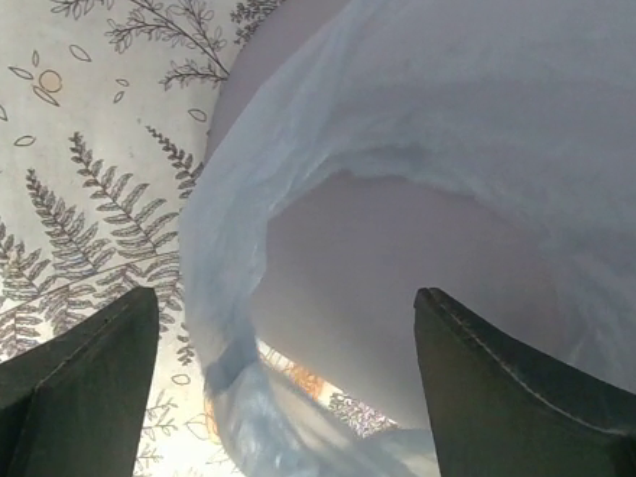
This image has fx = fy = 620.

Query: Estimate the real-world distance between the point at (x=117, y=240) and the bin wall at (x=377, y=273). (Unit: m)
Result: 0.103
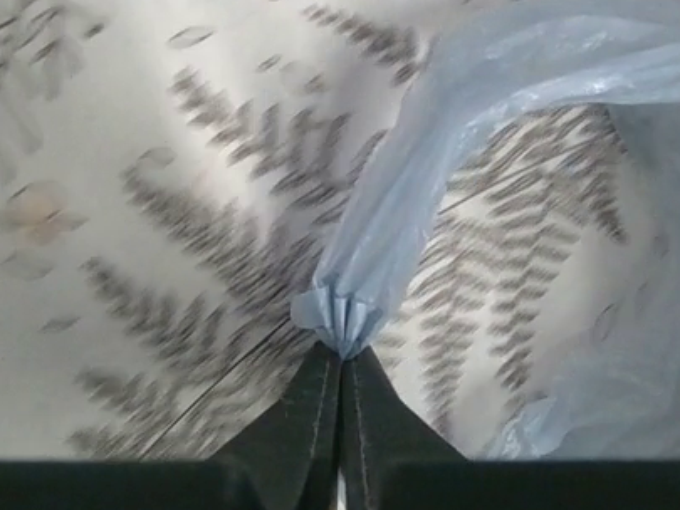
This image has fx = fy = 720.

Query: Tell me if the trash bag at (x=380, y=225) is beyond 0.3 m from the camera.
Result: no
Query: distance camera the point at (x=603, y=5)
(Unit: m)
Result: 0.161
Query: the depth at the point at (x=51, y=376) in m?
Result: 0.132
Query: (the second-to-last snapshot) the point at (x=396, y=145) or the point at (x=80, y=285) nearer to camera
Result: point at (x=396, y=145)
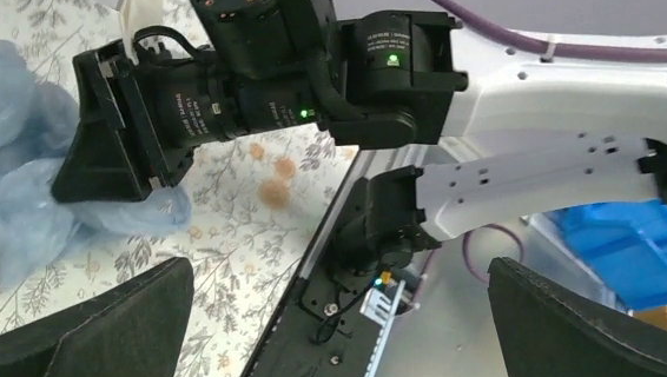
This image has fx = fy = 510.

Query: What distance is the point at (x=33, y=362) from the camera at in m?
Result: 0.075
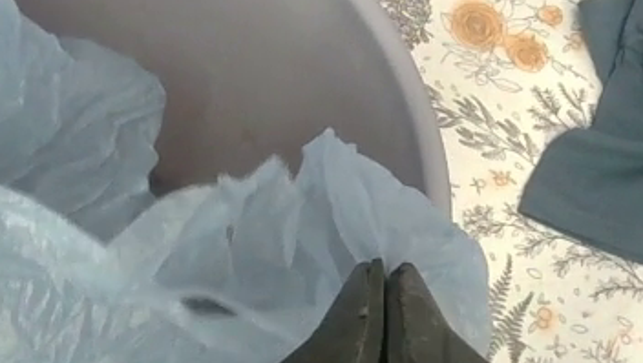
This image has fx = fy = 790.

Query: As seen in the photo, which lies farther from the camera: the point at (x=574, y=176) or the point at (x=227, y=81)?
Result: point at (x=574, y=176)
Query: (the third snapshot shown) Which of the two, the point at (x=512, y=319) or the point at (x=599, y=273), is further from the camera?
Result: point at (x=599, y=273)
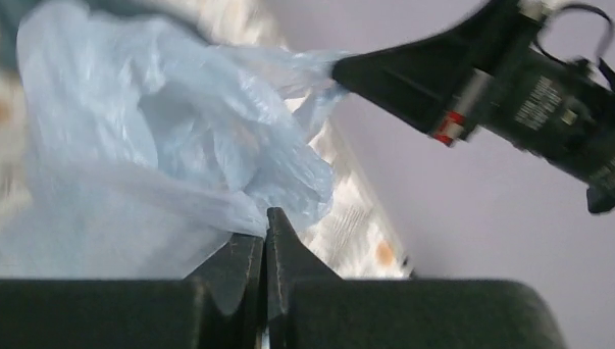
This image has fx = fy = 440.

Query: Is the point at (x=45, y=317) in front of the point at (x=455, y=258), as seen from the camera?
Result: yes
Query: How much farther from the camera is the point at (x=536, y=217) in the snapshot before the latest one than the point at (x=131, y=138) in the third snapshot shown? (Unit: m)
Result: 0.184
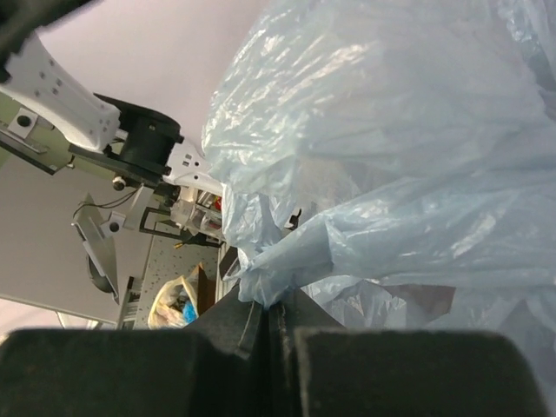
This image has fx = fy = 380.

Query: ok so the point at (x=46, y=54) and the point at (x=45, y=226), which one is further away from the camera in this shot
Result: point at (x=45, y=226)
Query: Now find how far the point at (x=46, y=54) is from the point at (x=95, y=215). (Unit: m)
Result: 0.594
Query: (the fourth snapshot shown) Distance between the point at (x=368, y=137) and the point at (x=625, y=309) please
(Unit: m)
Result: 0.318
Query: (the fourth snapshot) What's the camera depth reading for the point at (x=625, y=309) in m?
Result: 0.499
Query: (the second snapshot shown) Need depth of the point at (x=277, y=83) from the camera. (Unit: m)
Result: 0.138
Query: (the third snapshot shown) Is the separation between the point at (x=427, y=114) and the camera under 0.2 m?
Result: no
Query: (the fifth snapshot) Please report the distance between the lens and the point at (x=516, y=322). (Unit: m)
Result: 0.034
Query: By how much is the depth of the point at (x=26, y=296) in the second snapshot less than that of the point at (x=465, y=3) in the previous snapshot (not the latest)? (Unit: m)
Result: 0.496
